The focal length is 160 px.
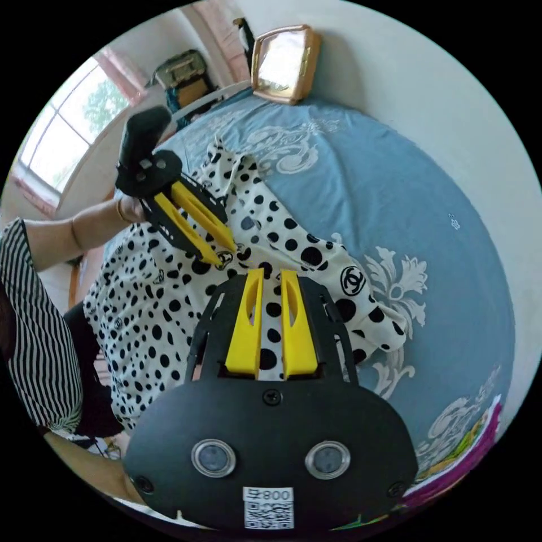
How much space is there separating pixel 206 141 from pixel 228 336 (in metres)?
0.55

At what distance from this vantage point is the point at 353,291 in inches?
6.02

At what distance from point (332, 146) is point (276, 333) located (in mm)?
351

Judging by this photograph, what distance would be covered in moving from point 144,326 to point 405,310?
42.1 centimetres

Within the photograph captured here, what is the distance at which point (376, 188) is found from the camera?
20.1 cm

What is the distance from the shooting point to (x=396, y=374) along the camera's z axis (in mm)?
138

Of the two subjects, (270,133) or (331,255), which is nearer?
(331,255)

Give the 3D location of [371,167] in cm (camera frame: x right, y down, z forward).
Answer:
(18.2, -19.1, 21.1)

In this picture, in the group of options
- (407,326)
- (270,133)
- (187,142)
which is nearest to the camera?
(407,326)

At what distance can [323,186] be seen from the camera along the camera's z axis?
0.22 metres

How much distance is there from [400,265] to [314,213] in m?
0.14

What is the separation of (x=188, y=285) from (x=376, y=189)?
1.086 feet

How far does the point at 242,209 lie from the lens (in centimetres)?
24.6

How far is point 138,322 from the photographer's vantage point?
0.24 metres

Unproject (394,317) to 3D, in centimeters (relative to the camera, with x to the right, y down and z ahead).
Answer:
(14.7, 5.0, 15.0)

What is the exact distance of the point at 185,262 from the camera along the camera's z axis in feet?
0.79

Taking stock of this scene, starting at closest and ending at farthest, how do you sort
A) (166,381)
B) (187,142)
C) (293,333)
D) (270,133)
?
(293,333) < (166,381) < (270,133) < (187,142)

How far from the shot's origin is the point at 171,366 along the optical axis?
20.4 centimetres

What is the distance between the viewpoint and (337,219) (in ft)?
0.67

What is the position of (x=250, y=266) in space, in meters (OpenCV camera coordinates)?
(-0.026, -0.011, 0.209)

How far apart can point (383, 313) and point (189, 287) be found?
0.820 ft

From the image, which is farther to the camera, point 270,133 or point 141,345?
point 270,133

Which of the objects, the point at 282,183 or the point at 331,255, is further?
the point at 282,183
